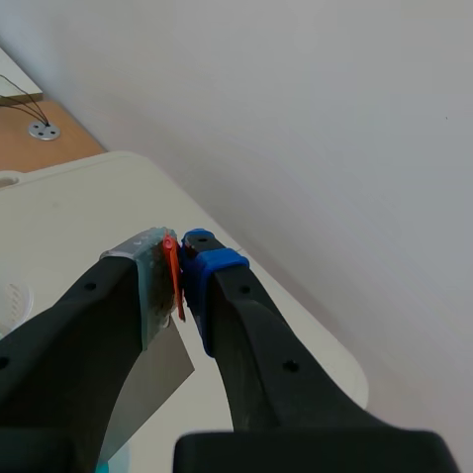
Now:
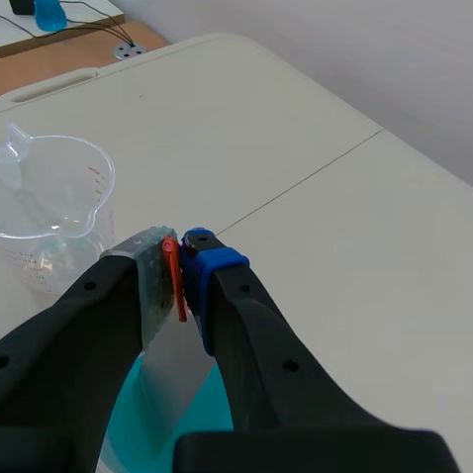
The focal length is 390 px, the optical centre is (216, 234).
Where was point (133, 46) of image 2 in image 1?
[48, 125]
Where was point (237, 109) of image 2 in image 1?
[134, 223]
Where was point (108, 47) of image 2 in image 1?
[23, 125]
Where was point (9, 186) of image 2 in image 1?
out of view
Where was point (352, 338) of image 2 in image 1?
[199, 418]
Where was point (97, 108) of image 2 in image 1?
[15, 213]
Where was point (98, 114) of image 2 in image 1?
[16, 219]
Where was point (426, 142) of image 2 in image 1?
[280, 252]
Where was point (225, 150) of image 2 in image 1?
hidden
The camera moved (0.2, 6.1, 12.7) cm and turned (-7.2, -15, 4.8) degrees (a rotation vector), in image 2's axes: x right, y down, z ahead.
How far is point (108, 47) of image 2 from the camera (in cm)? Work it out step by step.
In image 1: (23, 125)
Lens distortion: small
Without the rotation = (23, 125) rotated by (7.2, 15, -4.8) degrees = (123, 94)
Disparity in y = 94 - 47 = 47 px
Pixels from centre = 94 - 234 = -140 px
Depth = (focal length * move down - pixels from centre * move ahead) / disparity = (390 * 6.1 - (-140) * 12.7) / 47 = (2379 - (-1778)) / 47 = 4157 / 47 = 88.4 cm
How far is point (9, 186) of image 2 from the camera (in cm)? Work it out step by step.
In image 1: out of view, so can't triangulate
Depth by eye ≈ 27.2 cm
